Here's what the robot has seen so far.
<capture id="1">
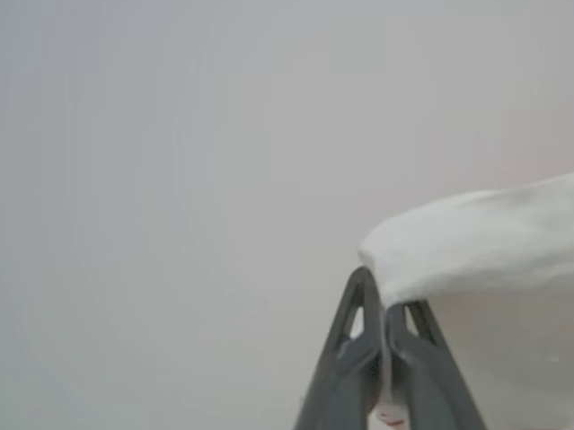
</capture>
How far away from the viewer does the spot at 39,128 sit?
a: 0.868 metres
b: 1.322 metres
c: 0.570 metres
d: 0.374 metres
d
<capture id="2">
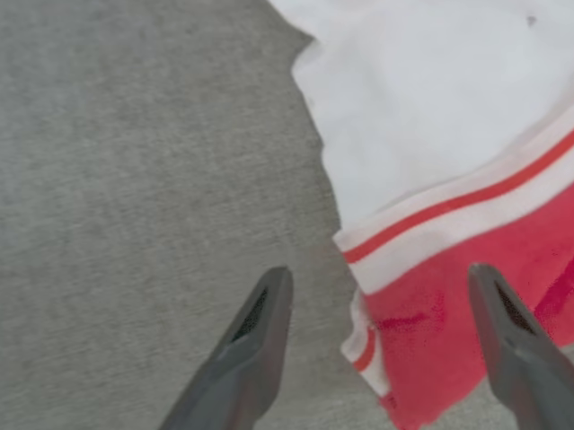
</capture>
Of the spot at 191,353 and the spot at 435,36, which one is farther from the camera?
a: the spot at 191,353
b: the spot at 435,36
a
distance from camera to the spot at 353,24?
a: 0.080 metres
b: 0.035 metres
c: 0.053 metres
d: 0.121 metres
d
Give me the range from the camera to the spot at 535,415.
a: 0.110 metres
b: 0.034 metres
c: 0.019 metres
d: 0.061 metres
d
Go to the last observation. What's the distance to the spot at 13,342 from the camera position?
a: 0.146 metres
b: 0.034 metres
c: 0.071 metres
a
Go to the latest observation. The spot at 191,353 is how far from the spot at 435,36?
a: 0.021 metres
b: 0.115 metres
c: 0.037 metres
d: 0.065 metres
b
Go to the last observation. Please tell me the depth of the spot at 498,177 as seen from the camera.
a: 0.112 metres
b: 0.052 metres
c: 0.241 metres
a
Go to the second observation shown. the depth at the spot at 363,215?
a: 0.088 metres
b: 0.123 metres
b
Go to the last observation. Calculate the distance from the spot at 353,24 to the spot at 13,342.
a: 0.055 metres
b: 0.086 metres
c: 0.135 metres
c
